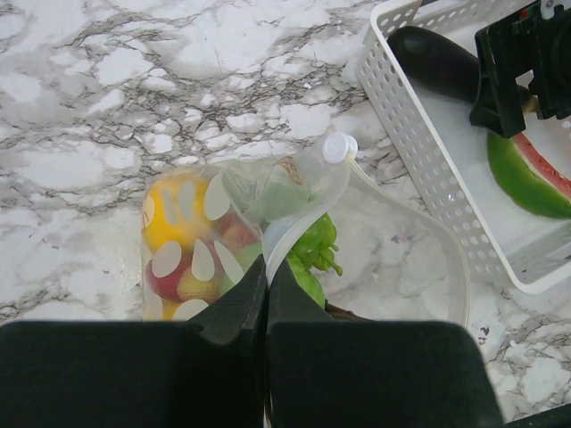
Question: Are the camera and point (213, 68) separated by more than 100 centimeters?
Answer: no

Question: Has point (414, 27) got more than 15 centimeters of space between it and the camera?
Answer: yes

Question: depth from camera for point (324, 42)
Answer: approximately 40.6 centimeters

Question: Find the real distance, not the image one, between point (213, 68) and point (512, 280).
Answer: approximately 36.1 centimeters

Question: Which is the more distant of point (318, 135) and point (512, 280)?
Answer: point (318, 135)

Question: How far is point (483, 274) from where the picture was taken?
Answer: approximately 34.2 centimeters

